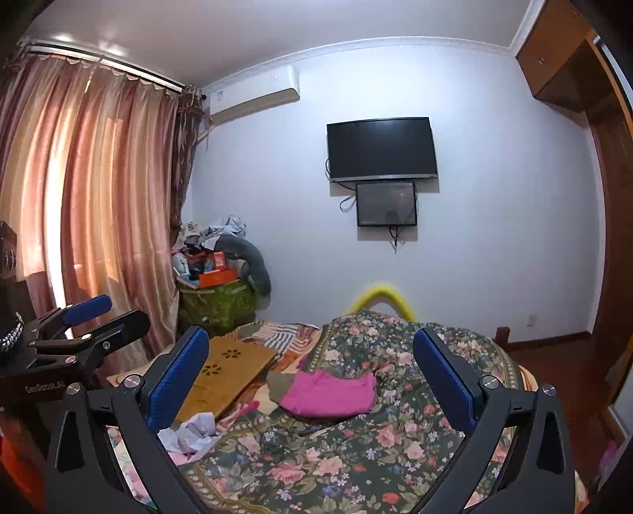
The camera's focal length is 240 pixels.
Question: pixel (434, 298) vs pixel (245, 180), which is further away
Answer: pixel (245, 180)

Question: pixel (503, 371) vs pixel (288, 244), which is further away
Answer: pixel (288, 244)

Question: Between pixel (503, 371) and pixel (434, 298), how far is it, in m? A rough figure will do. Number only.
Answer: 1.1

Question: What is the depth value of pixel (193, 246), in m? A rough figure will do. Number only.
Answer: 1.9

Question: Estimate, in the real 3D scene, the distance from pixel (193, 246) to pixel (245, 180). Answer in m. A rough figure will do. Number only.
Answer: 0.7

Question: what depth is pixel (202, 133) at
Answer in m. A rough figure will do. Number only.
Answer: 2.0

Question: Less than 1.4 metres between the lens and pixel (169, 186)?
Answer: Nope.

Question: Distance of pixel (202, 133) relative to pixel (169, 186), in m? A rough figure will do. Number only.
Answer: 0.7

